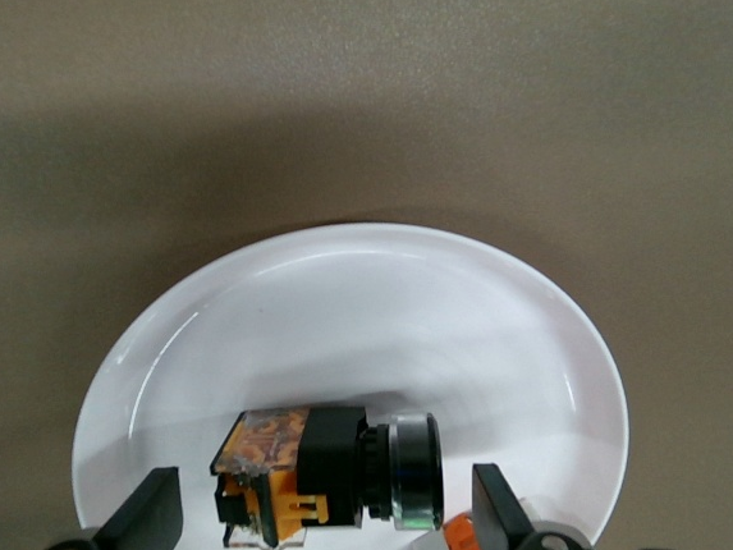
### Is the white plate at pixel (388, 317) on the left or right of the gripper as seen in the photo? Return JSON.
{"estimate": "right"}

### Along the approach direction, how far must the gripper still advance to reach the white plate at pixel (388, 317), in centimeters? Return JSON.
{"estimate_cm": 0.5}

